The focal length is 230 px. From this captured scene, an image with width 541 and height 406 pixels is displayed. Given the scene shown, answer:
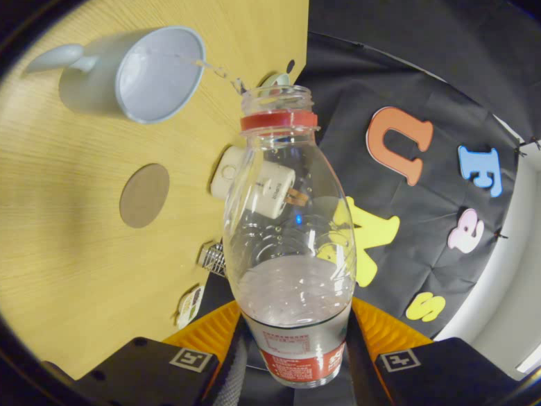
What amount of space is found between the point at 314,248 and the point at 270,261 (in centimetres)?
1.8

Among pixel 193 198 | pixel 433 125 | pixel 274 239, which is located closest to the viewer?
pixel 274 239

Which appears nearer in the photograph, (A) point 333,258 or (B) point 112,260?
(A) point 333,258

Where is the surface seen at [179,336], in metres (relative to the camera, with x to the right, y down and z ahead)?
(-0.046, 0.072, 0.084)

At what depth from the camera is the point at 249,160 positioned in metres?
0.09

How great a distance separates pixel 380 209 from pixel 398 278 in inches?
15.08

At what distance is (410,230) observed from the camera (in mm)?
834

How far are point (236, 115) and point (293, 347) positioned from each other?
556 millimetres

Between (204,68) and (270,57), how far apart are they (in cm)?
28.6

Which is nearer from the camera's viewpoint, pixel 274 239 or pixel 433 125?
pixel 274 239

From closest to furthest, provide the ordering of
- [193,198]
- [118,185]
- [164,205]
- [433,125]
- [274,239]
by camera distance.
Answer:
1. [274,239]
2. [118,185]
3. [164,205]
4. [193,198]
5. [433,125]

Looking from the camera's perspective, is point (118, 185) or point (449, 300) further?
point (449, 300)

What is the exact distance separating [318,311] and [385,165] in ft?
2.88

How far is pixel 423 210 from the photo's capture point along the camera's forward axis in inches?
32.56

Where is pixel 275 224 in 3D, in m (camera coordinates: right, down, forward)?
(0.002, 0.009, 0.085)

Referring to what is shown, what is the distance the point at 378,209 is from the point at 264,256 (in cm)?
85.9

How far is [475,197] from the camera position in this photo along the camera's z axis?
0.80 meters

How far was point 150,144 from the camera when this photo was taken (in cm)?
29.7

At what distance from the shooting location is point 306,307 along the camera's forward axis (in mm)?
85

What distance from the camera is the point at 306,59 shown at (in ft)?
2.56

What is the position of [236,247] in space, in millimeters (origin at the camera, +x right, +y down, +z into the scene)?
(-14, 21, 92)

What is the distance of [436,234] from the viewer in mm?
832

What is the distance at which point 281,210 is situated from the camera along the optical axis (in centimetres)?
8.4
